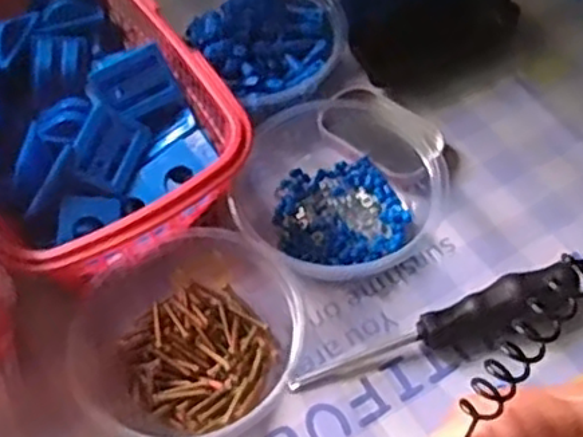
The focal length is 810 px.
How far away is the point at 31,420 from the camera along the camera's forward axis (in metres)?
0.413

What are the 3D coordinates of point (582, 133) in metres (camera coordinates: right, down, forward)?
(0.178, -0.052, 0.492)

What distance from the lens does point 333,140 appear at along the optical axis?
0.500 metres

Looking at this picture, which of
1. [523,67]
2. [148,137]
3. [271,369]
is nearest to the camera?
[271,369]

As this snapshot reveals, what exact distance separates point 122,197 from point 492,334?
0.701ft

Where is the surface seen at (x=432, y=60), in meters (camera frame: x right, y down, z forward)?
(0.092, -0.103, 0.524)

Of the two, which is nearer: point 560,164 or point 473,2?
point 560,164

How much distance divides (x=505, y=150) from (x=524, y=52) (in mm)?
77

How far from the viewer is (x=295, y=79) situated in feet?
1.667

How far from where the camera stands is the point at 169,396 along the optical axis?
408mm

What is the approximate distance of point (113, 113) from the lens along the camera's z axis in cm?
46.4

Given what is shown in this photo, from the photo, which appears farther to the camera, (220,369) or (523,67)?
(523,67)

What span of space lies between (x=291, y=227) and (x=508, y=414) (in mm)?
233

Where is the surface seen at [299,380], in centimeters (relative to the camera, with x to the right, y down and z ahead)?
(0.4, 8.4, 41.8)

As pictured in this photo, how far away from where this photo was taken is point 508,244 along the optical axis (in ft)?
1.506

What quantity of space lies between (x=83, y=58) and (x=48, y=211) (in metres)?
0.110

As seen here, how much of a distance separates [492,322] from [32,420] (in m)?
0.241

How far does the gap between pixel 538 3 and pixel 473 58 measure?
0.227ft

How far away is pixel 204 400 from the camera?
406mm

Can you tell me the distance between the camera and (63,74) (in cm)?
48.9

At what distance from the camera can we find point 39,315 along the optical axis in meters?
0.425

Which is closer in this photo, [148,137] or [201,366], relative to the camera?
[201,366]

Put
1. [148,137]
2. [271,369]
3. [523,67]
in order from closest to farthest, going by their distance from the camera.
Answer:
[271,369] → [148,137] → [523,67]
